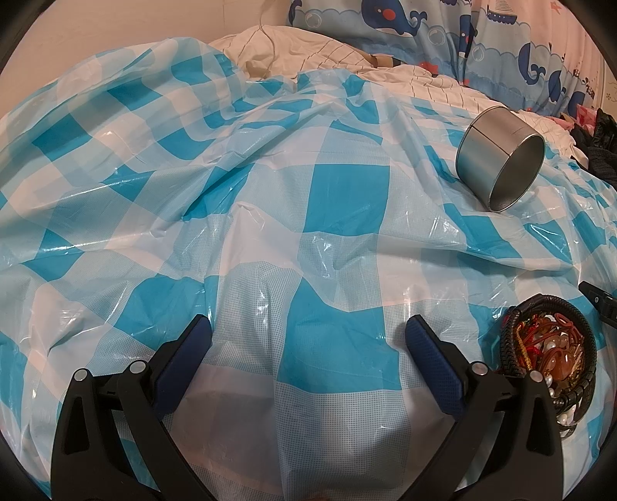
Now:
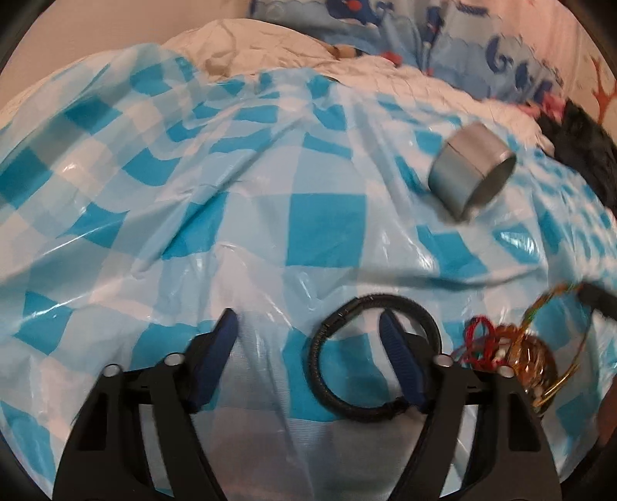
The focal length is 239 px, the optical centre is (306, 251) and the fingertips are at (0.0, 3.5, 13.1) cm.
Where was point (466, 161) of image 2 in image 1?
[491, 142]
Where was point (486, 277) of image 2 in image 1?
[518, 262]
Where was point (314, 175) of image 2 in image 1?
[340, 150]
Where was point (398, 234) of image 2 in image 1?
[423, 205]
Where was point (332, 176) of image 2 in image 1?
[357, 150]
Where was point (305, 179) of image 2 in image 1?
[330, 152]
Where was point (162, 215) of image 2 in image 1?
[188, 178]
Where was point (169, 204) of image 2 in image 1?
[195, 168]
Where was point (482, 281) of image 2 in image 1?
[513, 264]
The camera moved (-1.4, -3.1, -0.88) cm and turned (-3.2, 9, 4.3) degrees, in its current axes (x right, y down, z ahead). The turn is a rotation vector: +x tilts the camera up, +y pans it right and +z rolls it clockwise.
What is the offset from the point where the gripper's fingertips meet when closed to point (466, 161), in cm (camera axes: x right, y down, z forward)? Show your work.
Match in image 1: (491, 142)
Lens distortion: too large to triangulate
Depth ≈ 16.0 cm
Right of the camera ≈ 13.7 cm
Down from the camera ≈ -7.7 cm
From the fingertips = (right, down, depth) - fingertips = (13.7, -7.7, 16.0) - (0.0, 3.5, 13.1) = (13.7, -11.2, 2.9) cm
If I closed now, would that point be between the fingertips? no
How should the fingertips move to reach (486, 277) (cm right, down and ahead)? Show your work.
Match in image 1: (518, 262)
Lens distortion: too large to triangulate
Depth ≈ 14.9 cm
Right of the camera ≈ 14.3 cm
Down from the camera ≈ 2.1 cm
From the fingertips = (right, down, depth) - fingertips = (14.3, 2.1, 14.9) - (0.0, 3.5, 13.1) = (14.3, -1.4, 1.8) cm
If I closed now, would that point be between the fingertips? no
